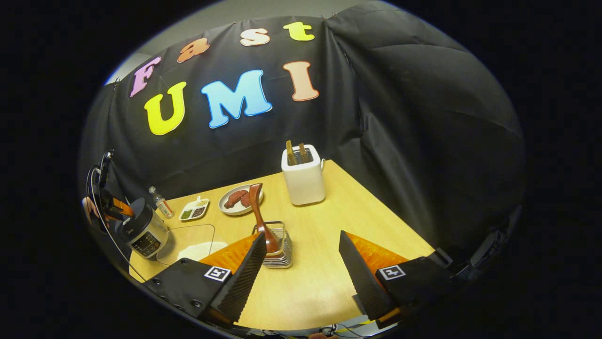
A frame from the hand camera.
**Question:** Distance, point (390, 131) to the wooden table near (357, 221)? Report lengths in cm.
**Answer:** 63.2 centimeters

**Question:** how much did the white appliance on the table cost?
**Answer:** can't tell from the photo

**Question:** Which lies at a shorter distance from the camera: point (421, 211) or point (376, 205)?
**Answer:** point (376, 205)

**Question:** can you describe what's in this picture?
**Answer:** it's a fisheye view of a light wooden table with a white toaster-like appliance, a wooden spoon in a small wire basket, a plate of reddish-brown food and a dark cooker on the left. black cloth hangs behind it with colorful letters spelling "fast umi". two black and orange gripper fingers reach in from the bottom.

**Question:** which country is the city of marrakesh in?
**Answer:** morocco

**Question:** Work out how far point (274, 92) is from point (421, 211). Report lengths in cm.
**Answer:** 111.6 centimeters

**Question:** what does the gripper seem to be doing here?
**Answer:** it looks like it's about to pick up or has just put down the wooden spoon in the basket, though it's hard to be sure.

**Question:** which one closer to camera, point (274, 92) or the wooden table near (357, 221)?
**Answer:** the wooden table near (357, 221)

